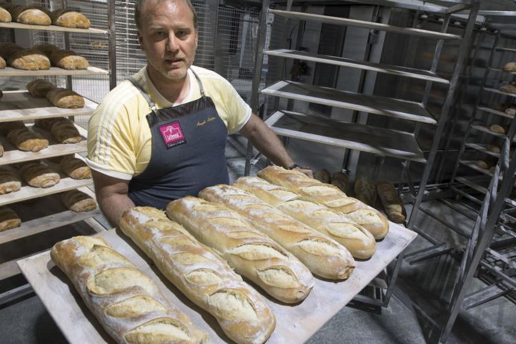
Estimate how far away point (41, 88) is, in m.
2.488
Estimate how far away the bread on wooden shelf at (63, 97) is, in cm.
232.6
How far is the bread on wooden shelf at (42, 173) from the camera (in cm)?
232.4
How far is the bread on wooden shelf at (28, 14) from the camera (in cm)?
209.8
